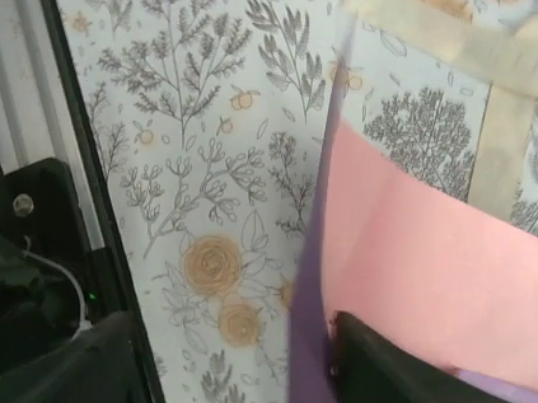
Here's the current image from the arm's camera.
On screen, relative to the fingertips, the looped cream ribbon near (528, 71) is higher.
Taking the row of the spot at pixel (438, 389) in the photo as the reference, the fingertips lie above it.
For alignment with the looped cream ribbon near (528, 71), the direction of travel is right.
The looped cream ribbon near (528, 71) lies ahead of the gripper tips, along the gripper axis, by 6.9in.
